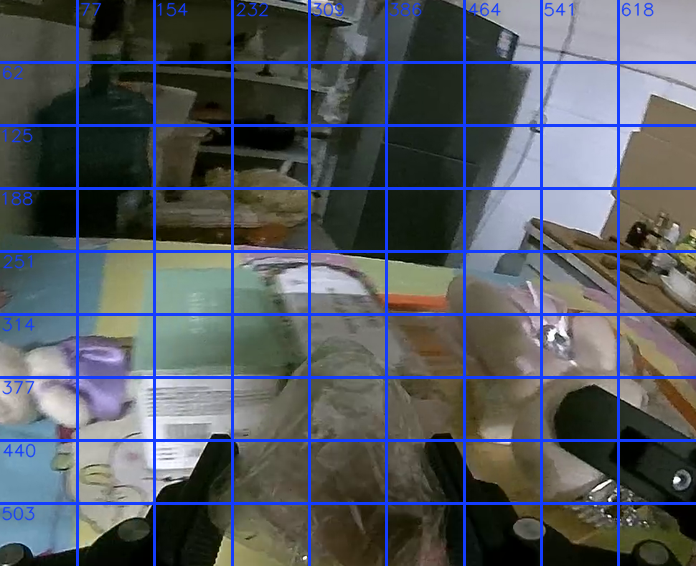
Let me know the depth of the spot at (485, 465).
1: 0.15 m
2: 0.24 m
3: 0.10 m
2
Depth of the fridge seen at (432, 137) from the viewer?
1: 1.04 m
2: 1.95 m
2
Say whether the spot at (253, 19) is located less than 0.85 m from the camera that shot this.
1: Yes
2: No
2
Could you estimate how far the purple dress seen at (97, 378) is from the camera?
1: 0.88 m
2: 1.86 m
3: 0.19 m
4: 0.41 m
3
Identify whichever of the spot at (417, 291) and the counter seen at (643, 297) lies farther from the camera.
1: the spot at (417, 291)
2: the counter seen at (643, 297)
2
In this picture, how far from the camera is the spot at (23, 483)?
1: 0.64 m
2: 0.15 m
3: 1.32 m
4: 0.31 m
2
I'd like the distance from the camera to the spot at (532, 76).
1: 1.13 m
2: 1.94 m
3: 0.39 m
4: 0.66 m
2
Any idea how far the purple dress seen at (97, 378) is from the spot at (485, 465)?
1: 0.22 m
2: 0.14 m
1
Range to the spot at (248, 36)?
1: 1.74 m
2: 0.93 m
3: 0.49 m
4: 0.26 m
1
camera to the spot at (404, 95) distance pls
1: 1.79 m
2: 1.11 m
1
